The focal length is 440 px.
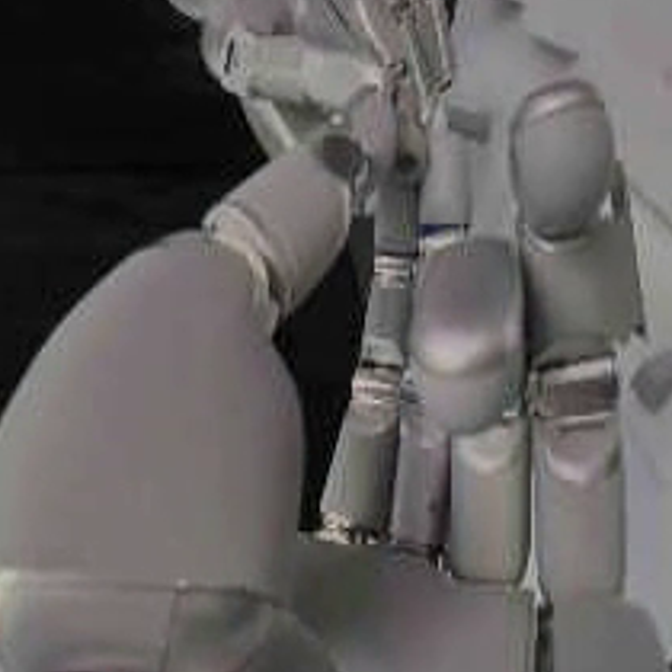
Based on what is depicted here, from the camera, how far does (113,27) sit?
44.50 inches

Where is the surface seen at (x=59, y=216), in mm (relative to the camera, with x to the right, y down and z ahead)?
(-1049, -353, 1421)

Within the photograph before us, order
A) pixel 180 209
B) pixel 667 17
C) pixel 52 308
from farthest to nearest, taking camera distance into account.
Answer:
pixel 180 209, pixel 52 308, pixel 667 17

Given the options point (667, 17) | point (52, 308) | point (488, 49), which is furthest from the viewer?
point (52, 308)

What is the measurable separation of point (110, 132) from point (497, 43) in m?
1.55

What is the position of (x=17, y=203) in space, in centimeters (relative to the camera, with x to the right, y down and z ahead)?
(-127.3, -40.9, 142.2)

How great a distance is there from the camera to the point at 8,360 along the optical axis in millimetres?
1042

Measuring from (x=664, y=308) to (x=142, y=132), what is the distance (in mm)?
1639

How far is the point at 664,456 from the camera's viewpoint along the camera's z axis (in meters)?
0.15

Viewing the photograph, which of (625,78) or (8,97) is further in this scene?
(8,97)

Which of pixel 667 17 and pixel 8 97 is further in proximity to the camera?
pixel 8 97

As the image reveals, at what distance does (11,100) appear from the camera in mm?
1258

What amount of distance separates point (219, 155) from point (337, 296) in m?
0.65

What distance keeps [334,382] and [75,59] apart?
1.22 meters

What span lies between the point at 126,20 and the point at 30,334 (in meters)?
0.84

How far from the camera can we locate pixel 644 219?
0.537 ft

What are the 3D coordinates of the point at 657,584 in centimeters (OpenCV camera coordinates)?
(14.0, 8.8, 15.2)

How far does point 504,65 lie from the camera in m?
0.27

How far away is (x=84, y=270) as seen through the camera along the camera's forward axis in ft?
4.23

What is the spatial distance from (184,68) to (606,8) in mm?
1390

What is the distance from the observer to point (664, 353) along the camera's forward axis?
150 millimetres

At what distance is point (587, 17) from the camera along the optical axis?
0.609ft
